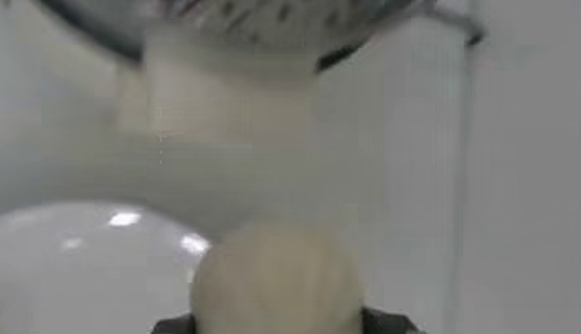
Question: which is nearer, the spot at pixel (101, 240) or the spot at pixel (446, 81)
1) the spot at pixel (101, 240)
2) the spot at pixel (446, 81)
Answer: 1)

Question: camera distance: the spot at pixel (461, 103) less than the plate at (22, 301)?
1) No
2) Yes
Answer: 1)

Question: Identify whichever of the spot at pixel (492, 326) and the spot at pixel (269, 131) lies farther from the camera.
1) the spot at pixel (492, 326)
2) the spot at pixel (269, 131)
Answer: 1)

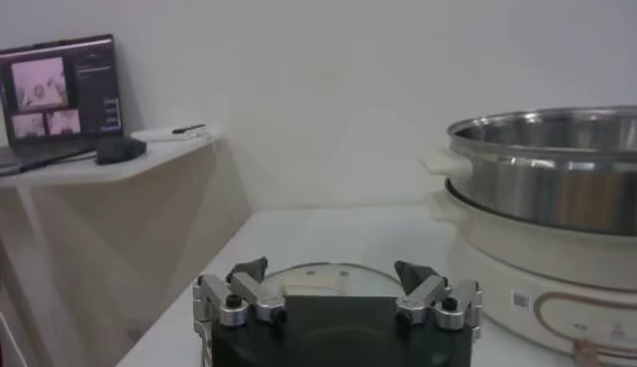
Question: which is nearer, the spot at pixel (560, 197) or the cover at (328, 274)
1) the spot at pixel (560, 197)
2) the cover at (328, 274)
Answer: 1)

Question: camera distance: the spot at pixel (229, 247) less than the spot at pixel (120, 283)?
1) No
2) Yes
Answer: 2)

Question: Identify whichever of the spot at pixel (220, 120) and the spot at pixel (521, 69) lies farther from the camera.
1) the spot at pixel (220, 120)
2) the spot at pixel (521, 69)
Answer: 1)

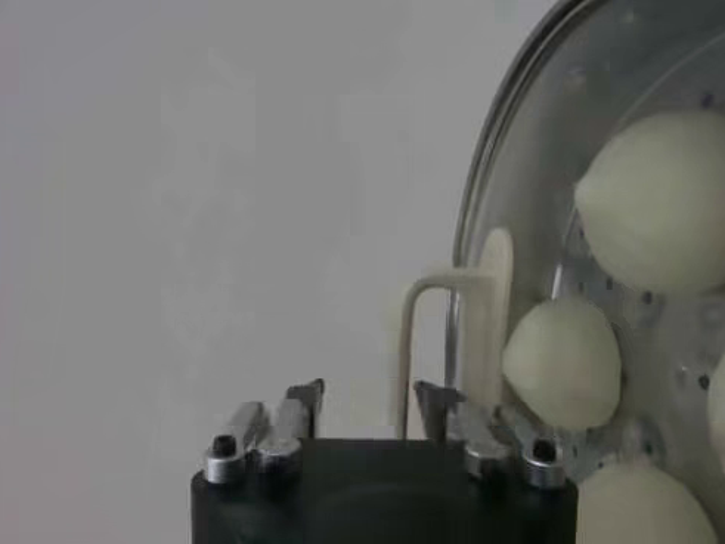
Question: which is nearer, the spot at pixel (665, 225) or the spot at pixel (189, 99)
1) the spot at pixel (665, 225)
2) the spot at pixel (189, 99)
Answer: 1)

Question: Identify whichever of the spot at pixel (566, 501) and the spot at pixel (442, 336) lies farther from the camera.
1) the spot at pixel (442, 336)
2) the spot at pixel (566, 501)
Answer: 1)

